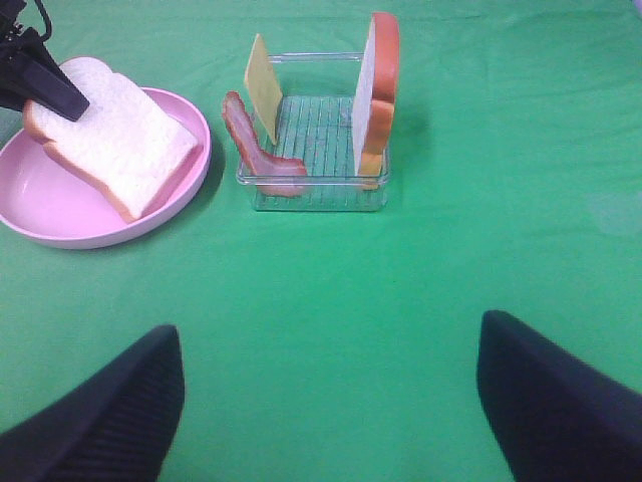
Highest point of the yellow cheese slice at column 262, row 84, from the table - 71 mm
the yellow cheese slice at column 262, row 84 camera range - 510 mm
